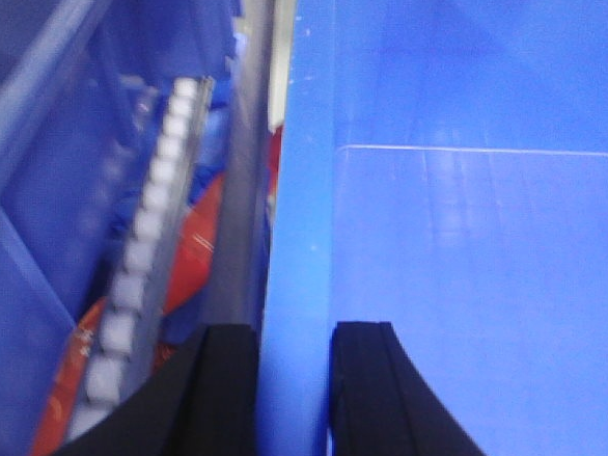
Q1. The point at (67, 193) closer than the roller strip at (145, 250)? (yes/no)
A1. Yes

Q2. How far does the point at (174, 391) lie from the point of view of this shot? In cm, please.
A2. The camera is 8.4 cm from the point at (174, 391).

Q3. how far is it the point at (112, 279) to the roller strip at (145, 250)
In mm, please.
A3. Estimated: 36 mm.

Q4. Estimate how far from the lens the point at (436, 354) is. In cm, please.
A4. 27.5 cm, roughly.

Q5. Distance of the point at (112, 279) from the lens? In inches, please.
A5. About 16.3 in from the camera.

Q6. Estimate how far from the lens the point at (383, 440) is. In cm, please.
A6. Roughly 7.6 cm.

